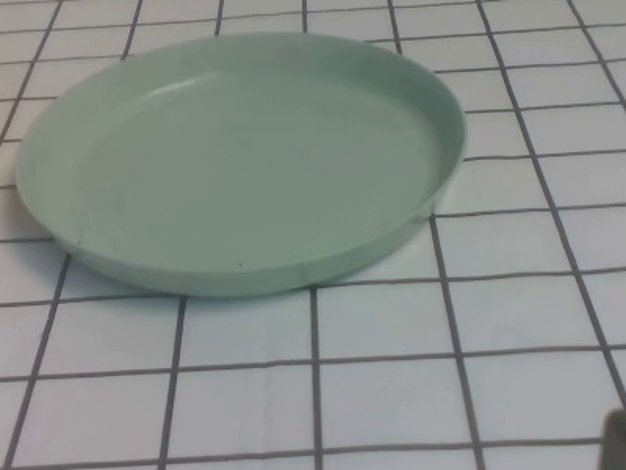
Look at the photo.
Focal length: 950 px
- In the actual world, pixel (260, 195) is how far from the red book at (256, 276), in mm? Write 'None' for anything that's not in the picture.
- None
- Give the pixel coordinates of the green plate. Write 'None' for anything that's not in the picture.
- (235, 160)
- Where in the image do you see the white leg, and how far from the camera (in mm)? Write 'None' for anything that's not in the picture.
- None
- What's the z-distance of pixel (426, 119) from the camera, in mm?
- about 429 mm
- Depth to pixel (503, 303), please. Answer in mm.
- about 340 mm
